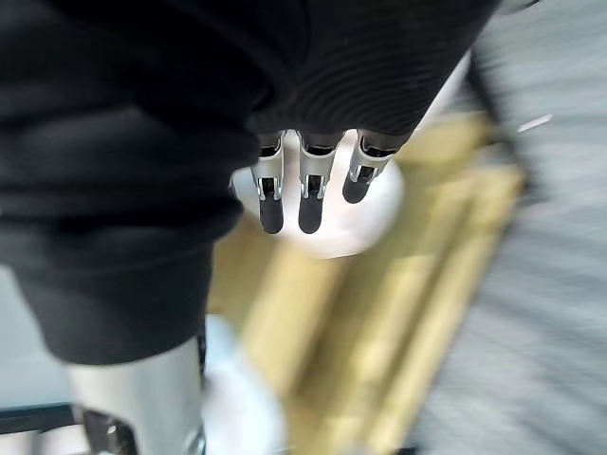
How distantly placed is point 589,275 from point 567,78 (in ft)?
1.16

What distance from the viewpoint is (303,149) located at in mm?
108

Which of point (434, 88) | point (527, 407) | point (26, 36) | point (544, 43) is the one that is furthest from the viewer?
point (544, 43)

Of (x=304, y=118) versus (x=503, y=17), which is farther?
(x=503, y=17)

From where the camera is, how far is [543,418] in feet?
1.45

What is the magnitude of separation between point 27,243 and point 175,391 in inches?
1.55

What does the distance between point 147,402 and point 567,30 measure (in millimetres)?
816

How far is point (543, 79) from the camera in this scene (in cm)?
52.9

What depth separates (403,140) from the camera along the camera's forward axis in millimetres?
95

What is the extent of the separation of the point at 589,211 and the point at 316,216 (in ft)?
1.81

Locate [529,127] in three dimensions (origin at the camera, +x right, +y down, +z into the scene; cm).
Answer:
(43.9, -20.9, 53.4)

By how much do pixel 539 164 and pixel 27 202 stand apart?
27.03 inches

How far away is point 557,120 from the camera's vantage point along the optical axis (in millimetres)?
504

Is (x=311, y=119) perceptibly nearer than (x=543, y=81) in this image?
Yes

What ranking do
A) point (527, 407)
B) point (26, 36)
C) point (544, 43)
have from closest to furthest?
point (26, 36), point (527, 407), point (544, 43)

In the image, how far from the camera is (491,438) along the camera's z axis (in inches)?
19.05

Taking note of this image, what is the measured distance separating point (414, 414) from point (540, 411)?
21.5cm

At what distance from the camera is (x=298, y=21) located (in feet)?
0.14

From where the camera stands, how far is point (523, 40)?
1.851ft

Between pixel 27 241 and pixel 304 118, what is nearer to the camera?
pixel 27 241

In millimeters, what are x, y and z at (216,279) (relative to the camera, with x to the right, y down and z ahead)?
(-110, 56, 393)

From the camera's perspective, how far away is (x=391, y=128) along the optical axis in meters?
0.08

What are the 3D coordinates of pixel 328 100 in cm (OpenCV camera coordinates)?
(0.7, -3.0, 6.2)
